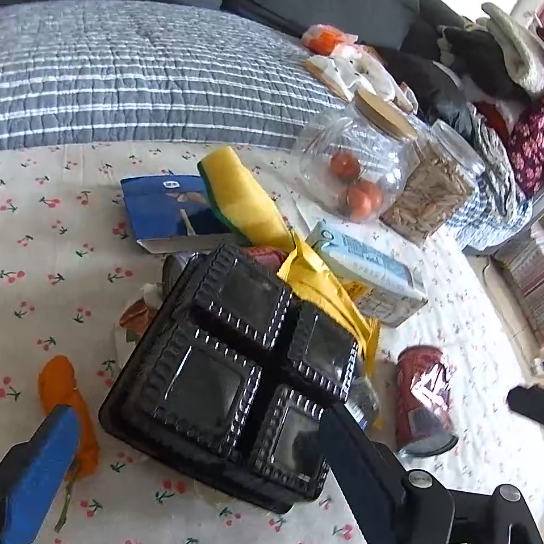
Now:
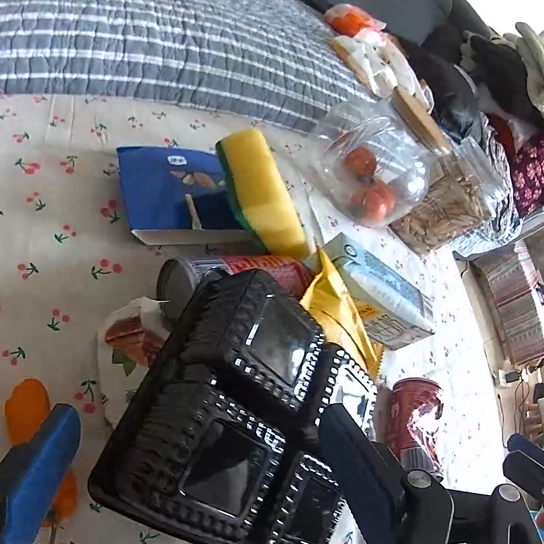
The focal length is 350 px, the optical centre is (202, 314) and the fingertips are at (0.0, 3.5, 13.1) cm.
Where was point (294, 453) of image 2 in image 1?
[275, 386]
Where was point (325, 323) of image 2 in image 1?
[299, 289]
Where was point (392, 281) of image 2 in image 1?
[374, 258]
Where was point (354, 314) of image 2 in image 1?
[340, 290]
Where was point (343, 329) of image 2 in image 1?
[323, 297]
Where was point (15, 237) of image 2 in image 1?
[44, 255]
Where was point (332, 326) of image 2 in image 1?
[309, 292]
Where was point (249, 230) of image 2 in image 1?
[233, 229]
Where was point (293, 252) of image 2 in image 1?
[275, 243]
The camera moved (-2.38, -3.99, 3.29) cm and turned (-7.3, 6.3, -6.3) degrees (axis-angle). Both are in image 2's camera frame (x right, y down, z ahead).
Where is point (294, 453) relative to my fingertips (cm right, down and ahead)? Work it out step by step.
In image 1: (275, 386)
Lens distortion: too large to triangulate
Depth: about 12.0 cm
Right of the camera: about 3.4 cm
Down from the camera: about 5.2 cm
From the fingertips = (right, down, depth) - fingertips = (3.4, 5.2, 12.0) - (0.0, 3.5, 13.1) = (3.4, 1.7, -1.1) cm
Is that point where the fingertips would close? maybe
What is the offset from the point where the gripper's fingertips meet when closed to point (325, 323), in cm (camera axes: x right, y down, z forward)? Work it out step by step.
In image 1: (299, 289)
Lens distortion: small
Corrected for the turn = (299, 289) rotated by (7.3, -6.3, 6.3) degrees = (264, 253)
Parallax in y = 253 - 323 = -70 px
Pixels from centre = 253 - 314 = -61 px
Depth = (focal length * move down - pixels from centre * move ahead) / parallax = (350 * (-3.99) - (-61) * 3.29) / (-70) = (-1396.5 - (-200.69)) / (-70) = -1195.81 / (-70) = 17.1 cm
Right of the camera: about 6.3 cm
Down from the camera: about 0.5 cm
From the fingertips = (right, down, depth) - fingertips = (6.3, 0.5, 17.1) - (0.0, 3.5, 13.1) = (6.3, -3.0, 4.0) cm
Is that point where the fingertips would close? no
